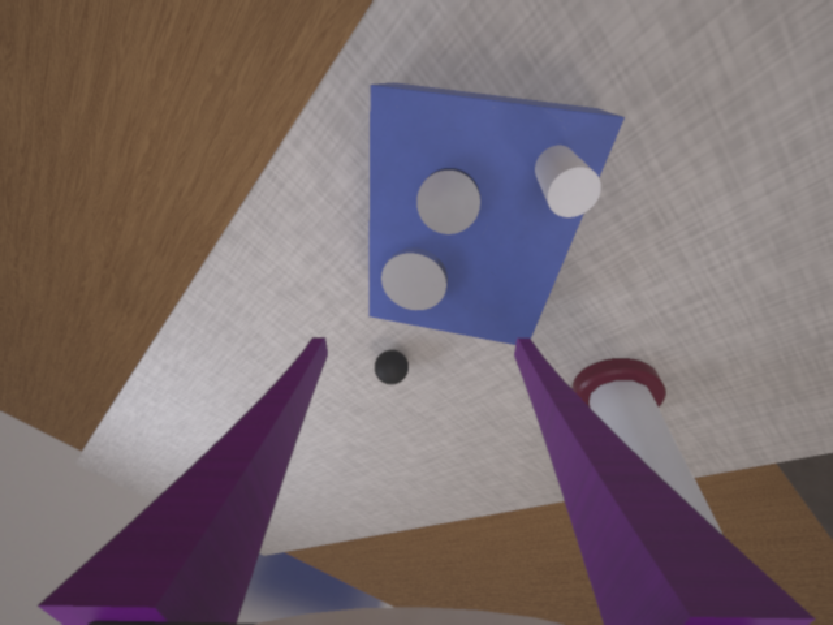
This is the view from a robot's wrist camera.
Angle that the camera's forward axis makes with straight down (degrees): 38
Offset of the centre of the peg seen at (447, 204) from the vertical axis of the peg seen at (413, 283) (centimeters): 6.9
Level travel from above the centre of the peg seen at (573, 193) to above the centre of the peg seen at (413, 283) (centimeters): 12.6
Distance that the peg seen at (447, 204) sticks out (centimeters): 0.7
